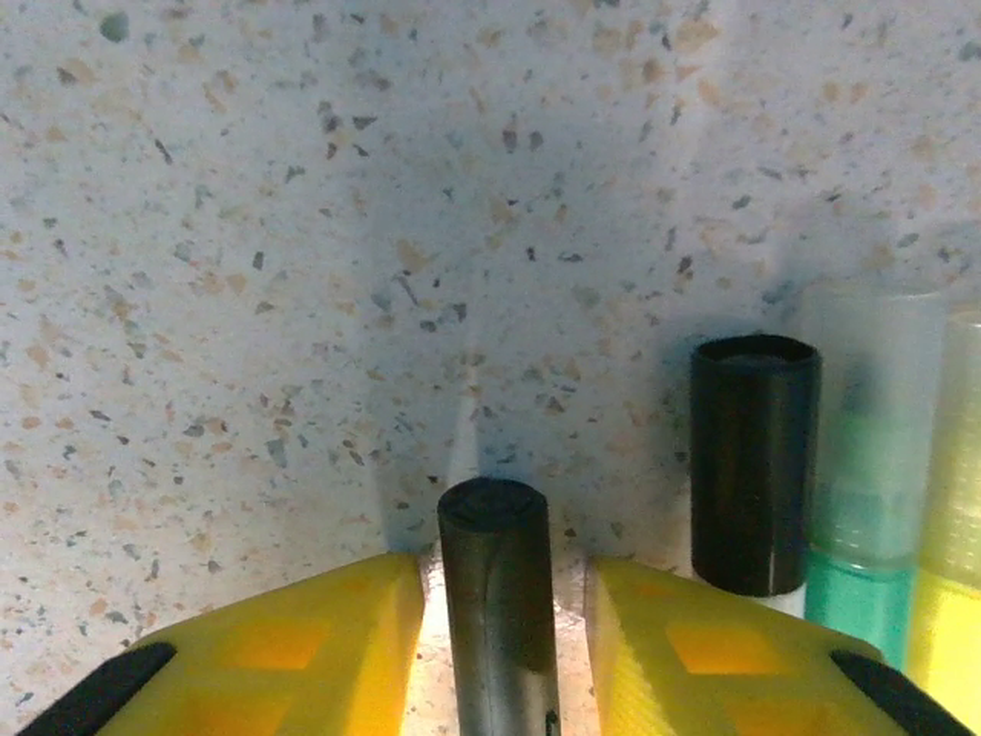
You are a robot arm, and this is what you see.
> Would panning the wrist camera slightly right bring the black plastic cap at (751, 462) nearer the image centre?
Yes.
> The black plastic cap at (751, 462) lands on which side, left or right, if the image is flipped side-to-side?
Left.
